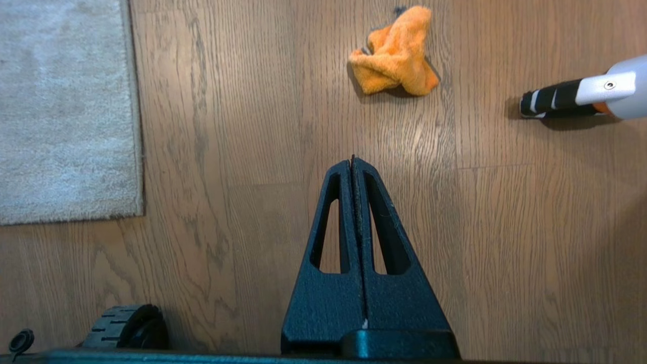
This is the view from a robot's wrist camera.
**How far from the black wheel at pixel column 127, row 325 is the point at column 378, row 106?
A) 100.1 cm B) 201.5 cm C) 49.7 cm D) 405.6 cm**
C

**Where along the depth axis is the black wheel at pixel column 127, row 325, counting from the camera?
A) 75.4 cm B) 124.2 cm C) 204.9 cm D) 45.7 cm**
D

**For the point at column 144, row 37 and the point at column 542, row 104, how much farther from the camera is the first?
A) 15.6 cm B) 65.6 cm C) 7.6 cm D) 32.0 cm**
C

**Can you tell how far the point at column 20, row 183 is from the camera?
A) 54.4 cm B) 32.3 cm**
A

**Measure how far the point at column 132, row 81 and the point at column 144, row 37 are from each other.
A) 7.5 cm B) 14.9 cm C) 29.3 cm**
A

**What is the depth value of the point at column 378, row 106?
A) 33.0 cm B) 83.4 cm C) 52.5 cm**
C

